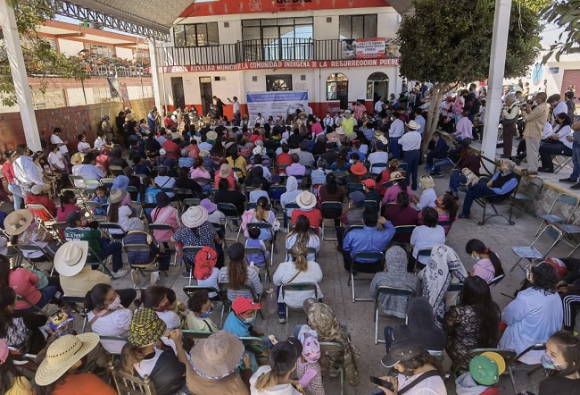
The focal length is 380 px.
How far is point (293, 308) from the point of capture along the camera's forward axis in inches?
183

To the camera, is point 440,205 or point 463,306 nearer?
point 463,306

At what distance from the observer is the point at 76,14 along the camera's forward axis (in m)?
11.8

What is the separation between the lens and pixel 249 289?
13.8ft

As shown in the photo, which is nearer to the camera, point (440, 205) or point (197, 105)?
point (440, 205)

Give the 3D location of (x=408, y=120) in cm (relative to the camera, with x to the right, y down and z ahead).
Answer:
(381, -249, 1209)

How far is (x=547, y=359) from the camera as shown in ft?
8.58

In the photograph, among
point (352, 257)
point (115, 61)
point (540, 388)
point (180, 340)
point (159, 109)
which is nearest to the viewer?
point (540, 388)

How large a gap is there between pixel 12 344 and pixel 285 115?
17140 mm

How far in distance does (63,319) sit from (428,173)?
9683 mm

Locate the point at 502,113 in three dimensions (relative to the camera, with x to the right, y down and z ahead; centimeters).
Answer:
(541, -215, 957)

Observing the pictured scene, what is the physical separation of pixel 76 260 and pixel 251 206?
2825 mm

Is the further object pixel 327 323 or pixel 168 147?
pixel 168 147

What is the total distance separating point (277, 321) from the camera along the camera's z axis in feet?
15.2

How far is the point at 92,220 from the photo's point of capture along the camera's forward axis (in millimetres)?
6312

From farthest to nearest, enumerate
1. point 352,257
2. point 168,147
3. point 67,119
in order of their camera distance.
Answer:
point 67,119 → point 168,147 → point 352,257

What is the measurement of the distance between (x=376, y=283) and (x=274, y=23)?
64.7ft

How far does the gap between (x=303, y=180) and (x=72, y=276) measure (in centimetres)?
562

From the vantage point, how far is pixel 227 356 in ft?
8.68

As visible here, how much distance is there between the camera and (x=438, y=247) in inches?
161

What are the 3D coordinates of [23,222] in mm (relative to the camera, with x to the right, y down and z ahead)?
(-3882, 369, 5442)

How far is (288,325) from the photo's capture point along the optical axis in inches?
179

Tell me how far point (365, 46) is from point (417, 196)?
503 inches
